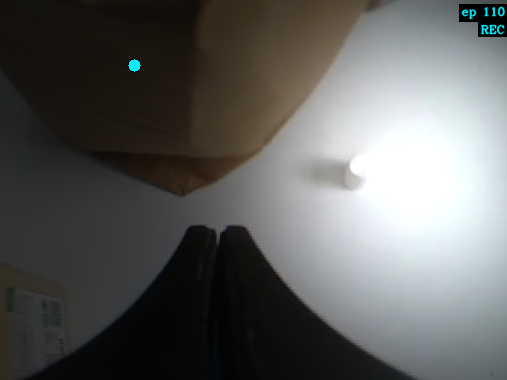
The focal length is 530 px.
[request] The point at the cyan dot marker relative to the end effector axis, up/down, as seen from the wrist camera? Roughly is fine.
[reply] 3 cm up
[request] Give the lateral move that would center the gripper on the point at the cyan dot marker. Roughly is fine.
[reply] 3 cm to the left
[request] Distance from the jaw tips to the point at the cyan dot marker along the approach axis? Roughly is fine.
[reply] about 9 cm
